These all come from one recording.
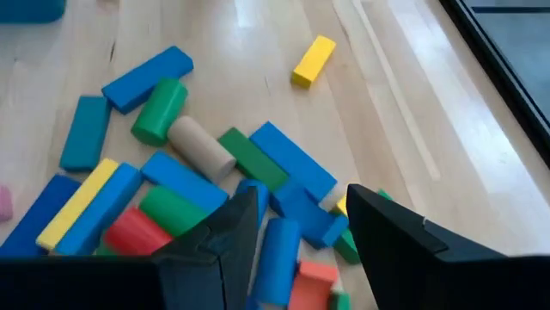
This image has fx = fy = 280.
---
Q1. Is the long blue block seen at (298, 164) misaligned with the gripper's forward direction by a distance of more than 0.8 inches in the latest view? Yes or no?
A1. Yes

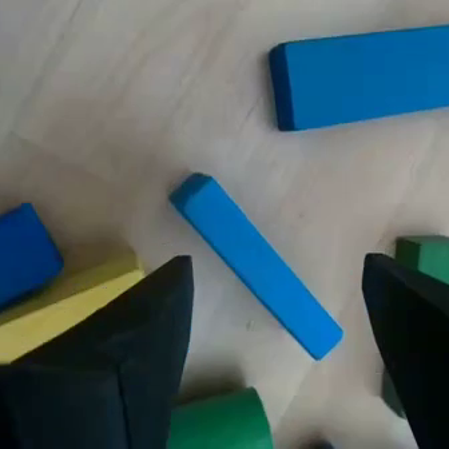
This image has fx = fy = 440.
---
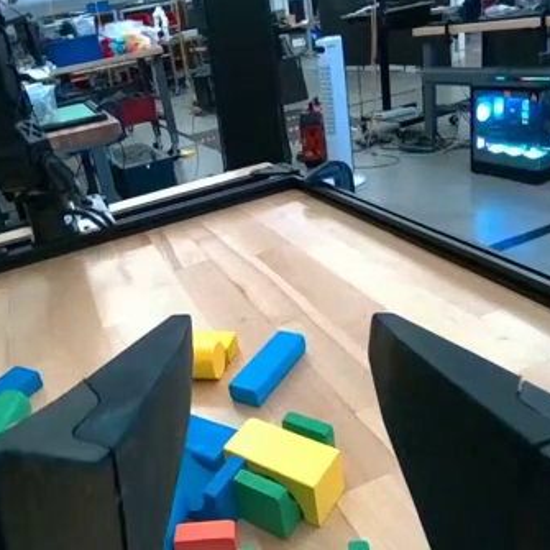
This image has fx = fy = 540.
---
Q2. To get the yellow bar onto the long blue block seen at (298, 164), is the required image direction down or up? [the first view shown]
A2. up

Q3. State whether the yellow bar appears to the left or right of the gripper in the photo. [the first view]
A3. left

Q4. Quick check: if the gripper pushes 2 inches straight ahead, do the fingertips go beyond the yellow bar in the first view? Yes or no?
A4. No

